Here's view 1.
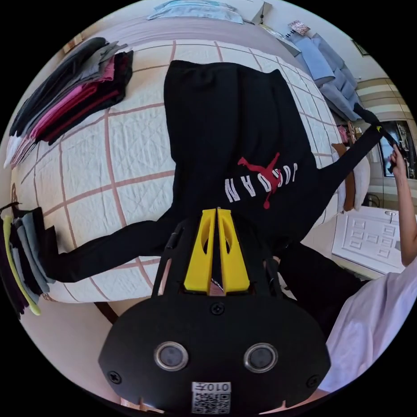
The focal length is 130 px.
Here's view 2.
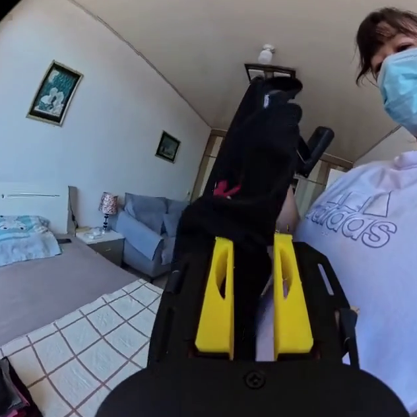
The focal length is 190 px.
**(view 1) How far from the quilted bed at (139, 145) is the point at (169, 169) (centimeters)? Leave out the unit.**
9.2

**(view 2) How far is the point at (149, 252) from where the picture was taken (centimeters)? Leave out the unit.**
219.4

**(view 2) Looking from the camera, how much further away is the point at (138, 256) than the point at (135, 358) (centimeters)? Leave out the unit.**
164.1

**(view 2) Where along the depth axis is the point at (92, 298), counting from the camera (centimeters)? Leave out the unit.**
98.1

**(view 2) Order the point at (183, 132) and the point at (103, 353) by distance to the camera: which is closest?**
point at (103, 353)

